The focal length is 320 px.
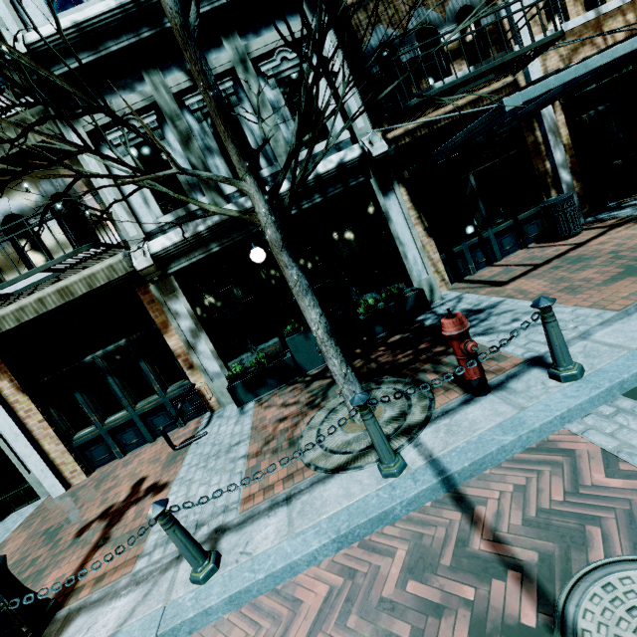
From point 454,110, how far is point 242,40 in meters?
4.62

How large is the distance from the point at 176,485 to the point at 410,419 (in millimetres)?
3624

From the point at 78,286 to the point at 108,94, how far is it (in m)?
3.73

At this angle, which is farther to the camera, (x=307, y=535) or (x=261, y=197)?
(x=261, y=197)

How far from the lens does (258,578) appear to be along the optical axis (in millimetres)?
2658

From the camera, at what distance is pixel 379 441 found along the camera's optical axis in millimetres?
3014

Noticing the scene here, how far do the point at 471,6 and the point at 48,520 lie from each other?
13.2 metres

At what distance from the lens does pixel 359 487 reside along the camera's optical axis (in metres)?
3.09

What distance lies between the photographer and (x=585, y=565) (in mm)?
1904

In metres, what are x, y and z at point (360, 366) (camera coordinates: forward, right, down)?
(5.79, 0.77, 0.88)

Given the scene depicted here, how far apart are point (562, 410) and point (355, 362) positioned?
11.7 ft

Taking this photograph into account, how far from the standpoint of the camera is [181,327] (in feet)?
22.1

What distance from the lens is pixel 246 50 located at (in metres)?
6.05

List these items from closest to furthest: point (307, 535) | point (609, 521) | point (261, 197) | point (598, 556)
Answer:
point (598, 556)
point (609, 521)
point (307, 535)
point (261, 197)

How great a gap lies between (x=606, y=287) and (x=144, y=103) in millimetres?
8311

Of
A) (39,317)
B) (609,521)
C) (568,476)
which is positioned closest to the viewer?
(609,521)

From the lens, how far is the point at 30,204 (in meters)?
6.28

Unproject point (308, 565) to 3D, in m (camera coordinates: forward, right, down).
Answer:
(2.70, -0.09, 2.10)

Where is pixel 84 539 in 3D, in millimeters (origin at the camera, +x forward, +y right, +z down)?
(4582, -3372, 3186)

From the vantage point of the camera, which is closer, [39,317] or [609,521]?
[609,521]

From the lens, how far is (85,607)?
327 centimetres

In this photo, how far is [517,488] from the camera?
99.9 inches

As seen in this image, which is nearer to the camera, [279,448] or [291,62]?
[279,448]
